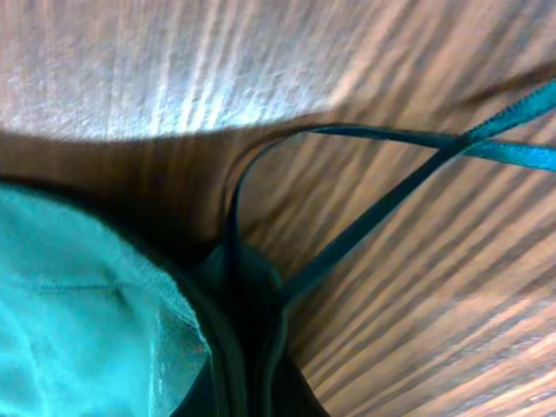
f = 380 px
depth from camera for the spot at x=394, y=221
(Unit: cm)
8 centimetres
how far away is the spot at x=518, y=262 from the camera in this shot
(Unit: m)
0.07 metres
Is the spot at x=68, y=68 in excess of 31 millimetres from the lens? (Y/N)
Y
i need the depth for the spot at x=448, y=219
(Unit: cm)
7 centimetres
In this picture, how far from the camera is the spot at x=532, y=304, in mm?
77 millimetres
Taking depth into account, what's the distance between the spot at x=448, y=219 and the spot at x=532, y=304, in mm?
26 millimetres
